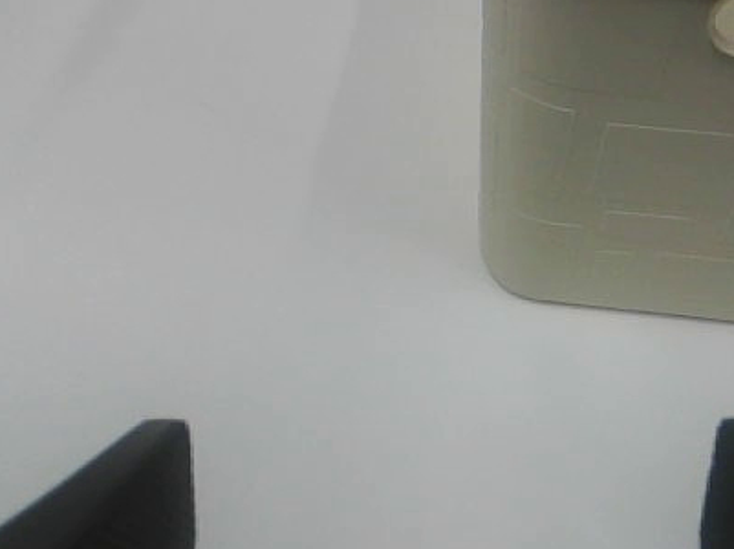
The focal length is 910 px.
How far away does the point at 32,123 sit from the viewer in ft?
1.618

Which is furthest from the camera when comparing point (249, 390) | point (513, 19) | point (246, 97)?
point (246, 97)

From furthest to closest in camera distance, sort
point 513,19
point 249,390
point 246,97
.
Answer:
1. point 246,97
2. point 249,390
3. point 513,19

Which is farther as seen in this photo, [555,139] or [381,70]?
[381,70]

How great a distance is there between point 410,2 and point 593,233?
24.3cm

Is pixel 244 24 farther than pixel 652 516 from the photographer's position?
Yes

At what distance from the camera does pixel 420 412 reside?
1.271 feet

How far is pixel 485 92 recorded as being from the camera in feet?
1.149

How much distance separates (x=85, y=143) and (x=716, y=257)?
31.5 cm

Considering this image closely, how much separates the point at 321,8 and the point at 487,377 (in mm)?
266

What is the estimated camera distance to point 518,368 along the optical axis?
398 mm

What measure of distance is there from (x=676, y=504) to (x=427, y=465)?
10.0cm

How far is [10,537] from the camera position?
9.0 cm

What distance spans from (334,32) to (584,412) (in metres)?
0.273

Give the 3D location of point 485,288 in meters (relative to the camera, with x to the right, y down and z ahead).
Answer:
(0.055, 0.006, 0.424)

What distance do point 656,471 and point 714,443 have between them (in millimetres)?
29

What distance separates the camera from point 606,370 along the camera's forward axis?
1.300 feet

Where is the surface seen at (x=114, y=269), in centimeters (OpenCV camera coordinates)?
(-11.5, -0.2, 43.5)

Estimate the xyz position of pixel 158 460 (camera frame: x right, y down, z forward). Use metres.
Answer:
(-0.024, 0.021, 0.108)

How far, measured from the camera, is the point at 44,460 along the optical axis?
38.2cm

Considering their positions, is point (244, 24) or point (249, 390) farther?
point (244, 24)

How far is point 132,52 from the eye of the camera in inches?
20.67

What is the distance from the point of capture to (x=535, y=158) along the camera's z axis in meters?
0.343
